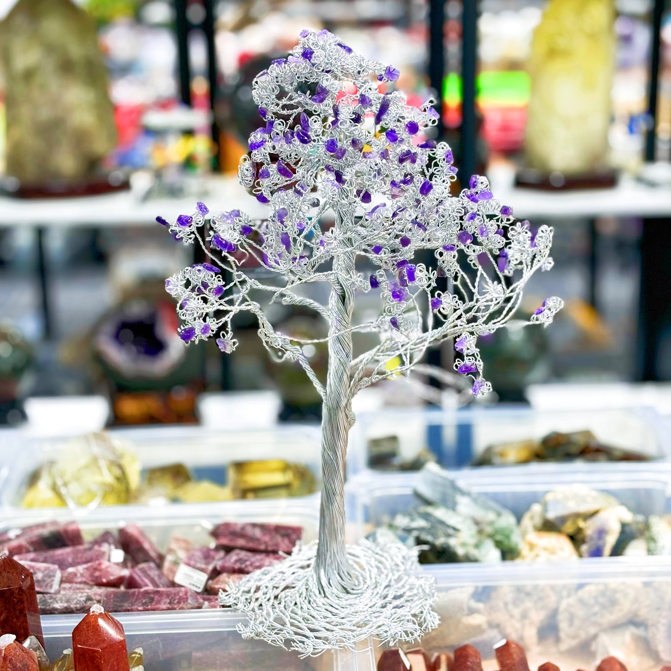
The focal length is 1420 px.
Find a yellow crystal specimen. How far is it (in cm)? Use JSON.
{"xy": [270, 479], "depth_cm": 82.9}
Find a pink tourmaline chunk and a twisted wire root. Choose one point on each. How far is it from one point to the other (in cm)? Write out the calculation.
Pink tourmaline chunk: at (151, 600), depth: about 68.3 cm
Twisted wire root: at (333, 611), depth: about 64.5 cm
Difference in the image plane: about 8.8 cm
Depth difference = 68.3 - 64.5 = 3.8 cm
Total distance = sqrt(difference in the image plane^2 + depth difference^2) = sqrt(8.8^2 + 3.8^2) = 9.6 cm
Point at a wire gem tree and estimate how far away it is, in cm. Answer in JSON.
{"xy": [383, 232], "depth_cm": 61.4}
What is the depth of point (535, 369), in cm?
110.1
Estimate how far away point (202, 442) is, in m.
0.90
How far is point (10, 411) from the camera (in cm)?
113.4
